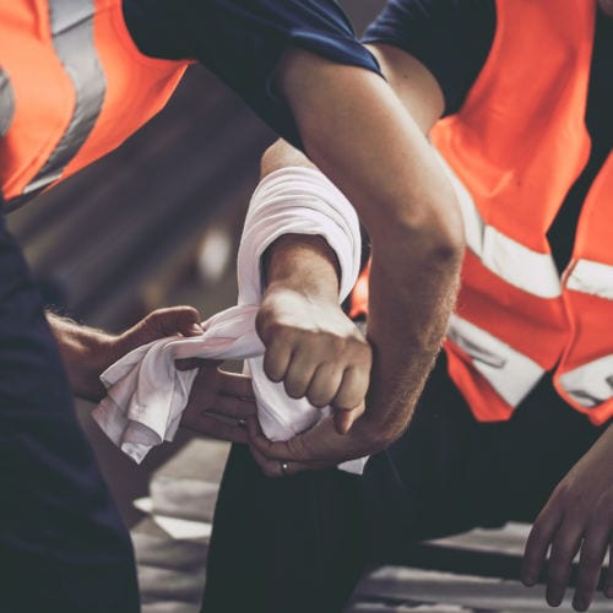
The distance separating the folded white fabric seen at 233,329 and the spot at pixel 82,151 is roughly 26 cm.
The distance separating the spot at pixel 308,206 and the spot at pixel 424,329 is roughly 20 cm.
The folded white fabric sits 168 cm from the camera.
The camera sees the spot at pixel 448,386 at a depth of 194 cm.
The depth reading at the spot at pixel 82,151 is 149 cm.
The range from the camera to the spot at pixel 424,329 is 158 cm.
